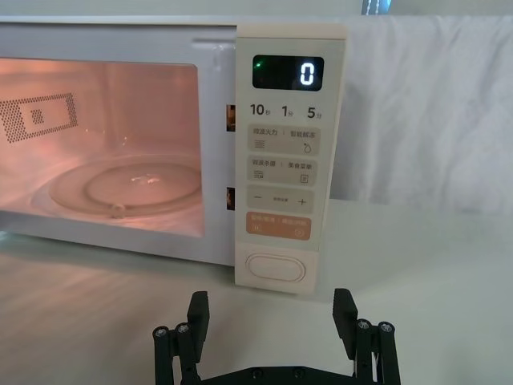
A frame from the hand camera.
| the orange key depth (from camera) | 29 cm |
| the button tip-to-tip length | 6 cm |
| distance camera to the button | 31 cm |
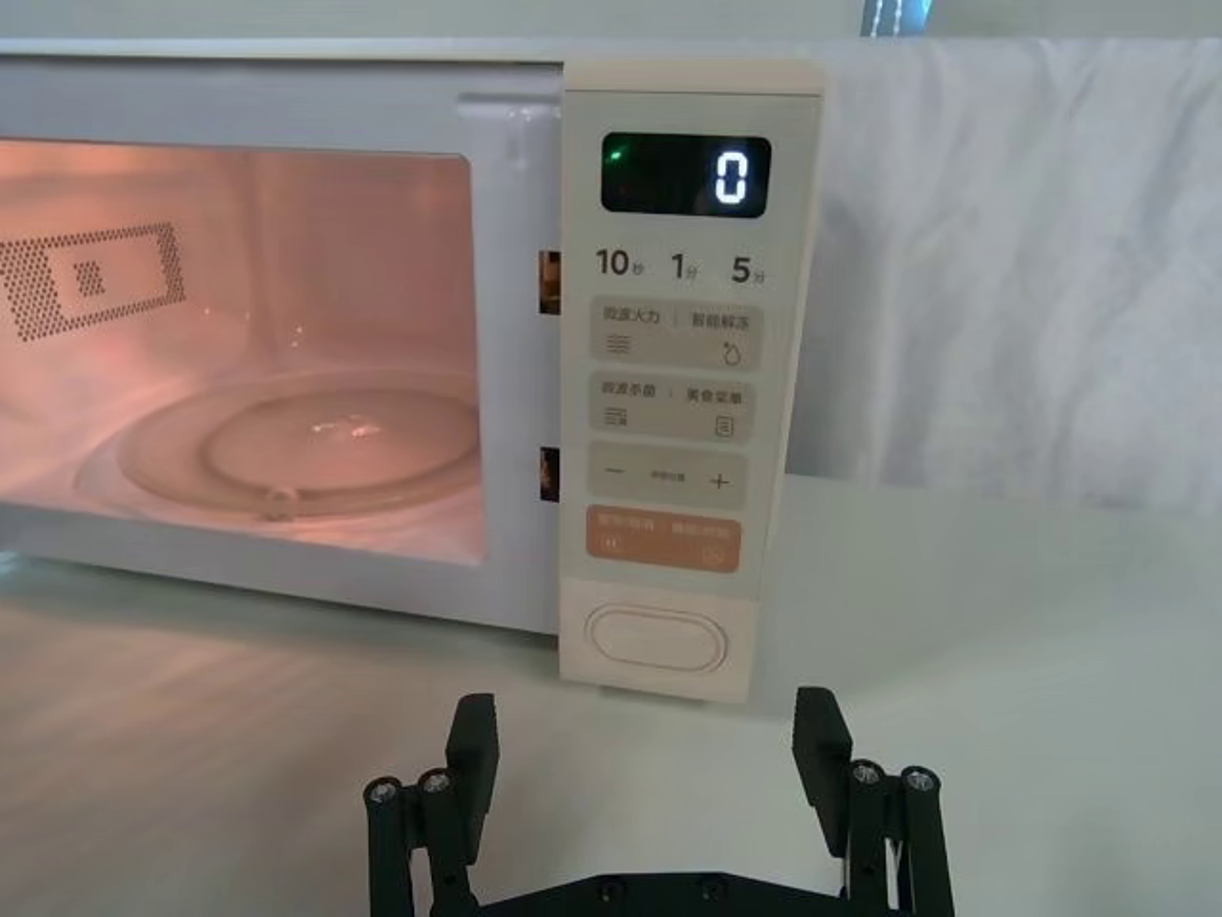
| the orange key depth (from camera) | 29 cm |
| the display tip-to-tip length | 5 cm |
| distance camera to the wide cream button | 30 cm |
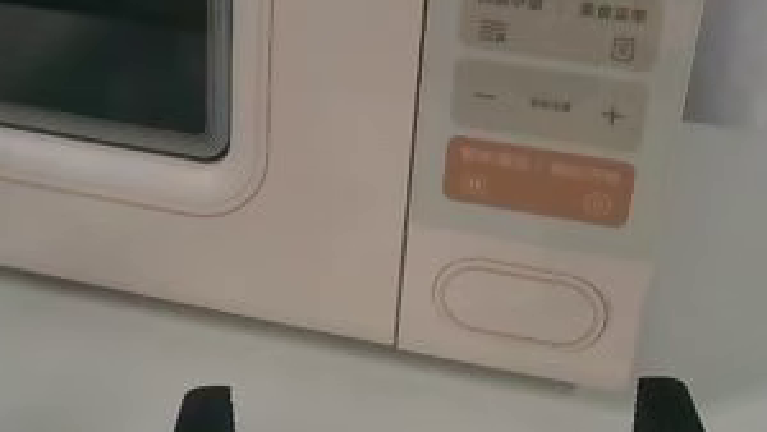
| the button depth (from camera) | 33 cm |
